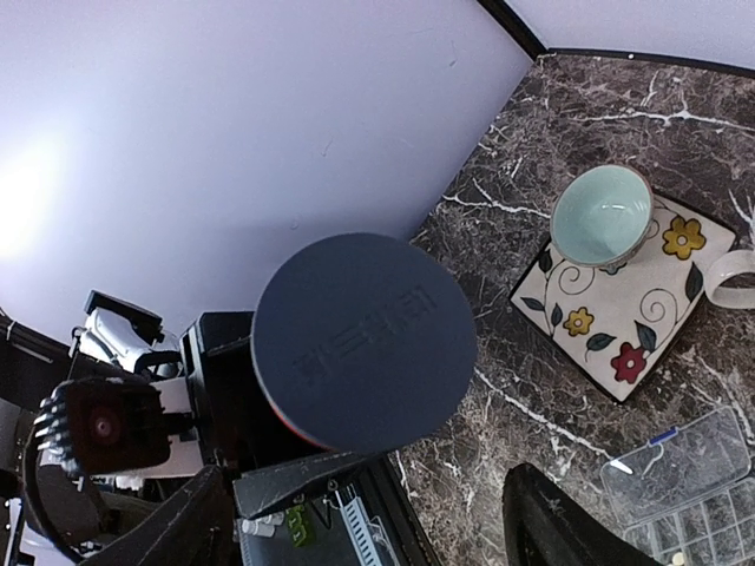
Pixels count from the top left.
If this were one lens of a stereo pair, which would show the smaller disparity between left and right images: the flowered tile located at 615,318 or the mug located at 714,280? The flowered tile
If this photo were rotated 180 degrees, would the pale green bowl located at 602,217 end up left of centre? Yes
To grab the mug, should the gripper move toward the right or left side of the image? Right
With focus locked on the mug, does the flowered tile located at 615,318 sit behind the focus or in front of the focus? Behind the focus
